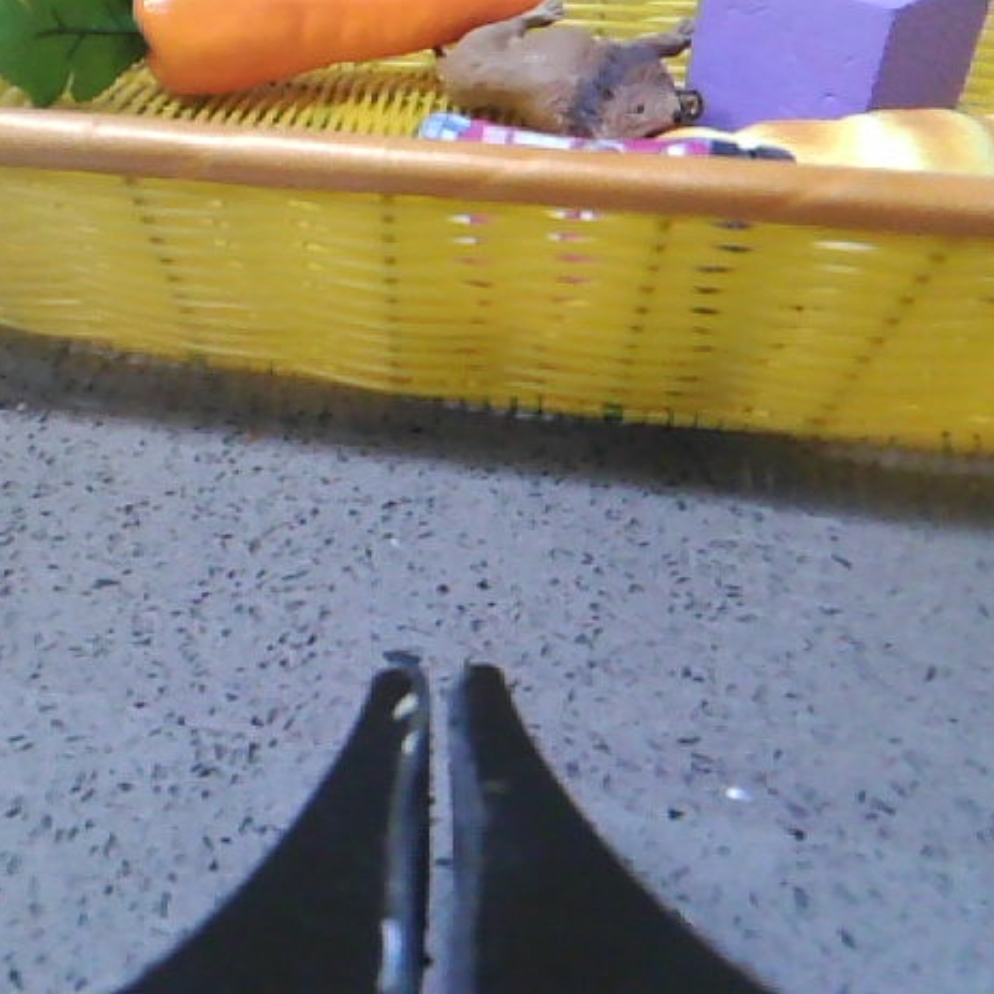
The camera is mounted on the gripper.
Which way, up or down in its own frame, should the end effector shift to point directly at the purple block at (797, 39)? To aim directly at the purple block at (797, 39), the end effector must shift, in its own frame, up.
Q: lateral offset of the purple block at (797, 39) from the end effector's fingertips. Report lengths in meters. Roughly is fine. Seen from the wrist camera, the purple block at (797, 39) is offset from the fingertips by 0.11 m to the right.
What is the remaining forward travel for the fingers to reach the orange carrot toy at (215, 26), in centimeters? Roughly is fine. The along-axis distance from the fingertips to the orange carrot toy at (215, 26) works out to 27 cm.
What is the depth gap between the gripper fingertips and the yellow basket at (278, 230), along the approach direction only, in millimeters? The axial distance from the jaws to the yellow basket at (278, 230) is 85 mm.
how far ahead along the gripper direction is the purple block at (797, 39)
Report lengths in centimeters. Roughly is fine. Counting only the direction the gripper points, the purple block at (797, 39) is ahead of the jaw tips by 23 cm.
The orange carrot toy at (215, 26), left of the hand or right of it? The side of the gripper that the orange carrot toy at (215, 26) is on is the left.
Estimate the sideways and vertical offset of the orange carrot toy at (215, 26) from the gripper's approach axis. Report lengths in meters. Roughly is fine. To center the orange carrot toy at (215, 26) on the tool axis, the gripper moves 0.06 m to the left and 0.08 m up.
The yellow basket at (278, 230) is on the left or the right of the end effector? To reach the yellow basket at (278, 230), the hand has to go left.
